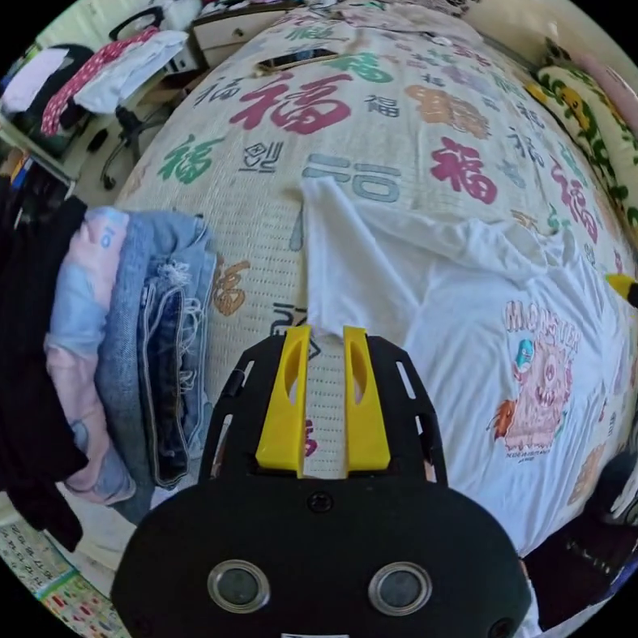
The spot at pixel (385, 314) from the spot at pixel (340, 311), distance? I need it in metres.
It's about 0.05 metres.

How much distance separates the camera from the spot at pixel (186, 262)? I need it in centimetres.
Maybe 19 centimetres.

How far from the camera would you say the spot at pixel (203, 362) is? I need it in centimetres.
It's roughly 22 centimetres from the lens.

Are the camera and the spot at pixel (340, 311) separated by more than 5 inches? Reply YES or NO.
YES

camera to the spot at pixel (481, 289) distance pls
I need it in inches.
That's 10 inches.

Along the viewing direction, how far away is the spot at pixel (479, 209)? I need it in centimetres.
25 centimetres.

